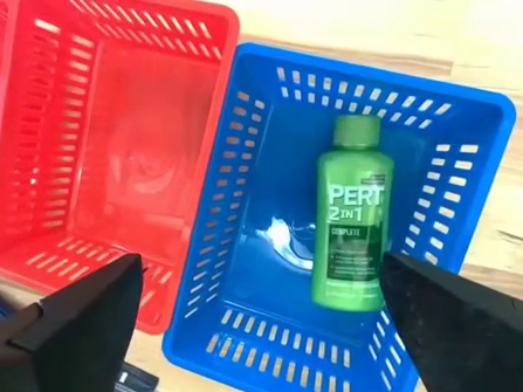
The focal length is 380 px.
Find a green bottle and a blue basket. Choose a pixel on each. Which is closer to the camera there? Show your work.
Green bottle: at (353, 213), depth ≈ 18.6 cm
Blue basket: at (248, 176), depth ≈ 21.8 cm
Depths: 18.6 < 21.8
Answer: green bottle
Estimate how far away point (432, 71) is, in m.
0.195
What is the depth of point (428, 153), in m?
0.195
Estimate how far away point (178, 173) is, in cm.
23.0
